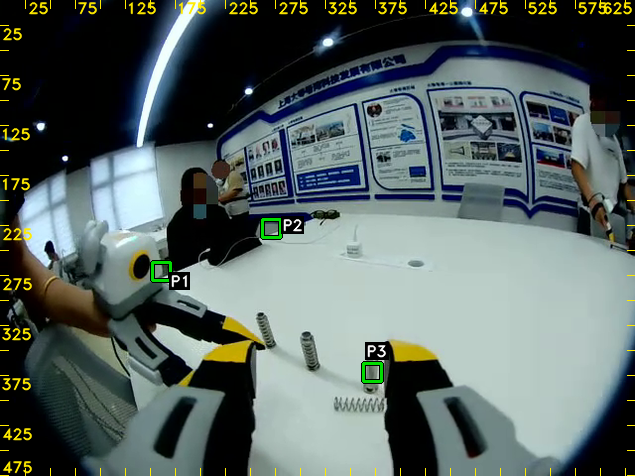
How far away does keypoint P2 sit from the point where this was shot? 3763 mm
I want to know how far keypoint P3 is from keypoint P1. 230 mm
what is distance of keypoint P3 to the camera 170 mm
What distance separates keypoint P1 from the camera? 161 mm
